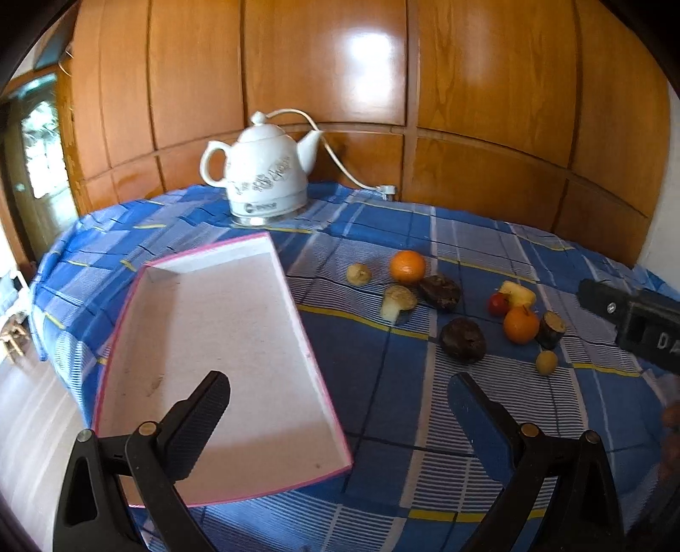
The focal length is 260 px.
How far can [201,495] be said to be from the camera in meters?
0.118

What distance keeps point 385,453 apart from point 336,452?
33 mm

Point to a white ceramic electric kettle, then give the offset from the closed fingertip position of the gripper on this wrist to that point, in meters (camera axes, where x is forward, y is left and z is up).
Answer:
(266, 178), offset (0.251, 0.116, 0.224)

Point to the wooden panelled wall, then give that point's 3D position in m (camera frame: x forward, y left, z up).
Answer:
(468, 106), at (0.369, -0.258, 0.376)

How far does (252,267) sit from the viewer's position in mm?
318

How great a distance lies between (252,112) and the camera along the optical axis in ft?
1.610

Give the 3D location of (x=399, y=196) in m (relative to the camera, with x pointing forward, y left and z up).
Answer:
(0.543, -0.137, 0.223)

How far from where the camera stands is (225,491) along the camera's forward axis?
0.404 ft

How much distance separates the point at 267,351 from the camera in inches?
8.52

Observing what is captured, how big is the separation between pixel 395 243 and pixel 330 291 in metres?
0.146

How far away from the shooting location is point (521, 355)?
0.699 ft

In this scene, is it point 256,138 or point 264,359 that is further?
point 256,138

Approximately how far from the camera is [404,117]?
429 millimetres

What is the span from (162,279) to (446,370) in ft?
1.178

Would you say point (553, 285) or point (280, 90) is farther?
point (280, 90)

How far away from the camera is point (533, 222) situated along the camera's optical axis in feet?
1.527

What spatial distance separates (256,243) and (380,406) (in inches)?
10.08

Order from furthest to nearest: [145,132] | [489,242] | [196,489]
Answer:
[145,132], [489,242], [196,489]

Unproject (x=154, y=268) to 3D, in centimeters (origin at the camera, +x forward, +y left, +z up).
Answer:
(29.3, 25.2, 3.8)

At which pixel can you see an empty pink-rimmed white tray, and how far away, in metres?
(204, 361), 0.206 metres
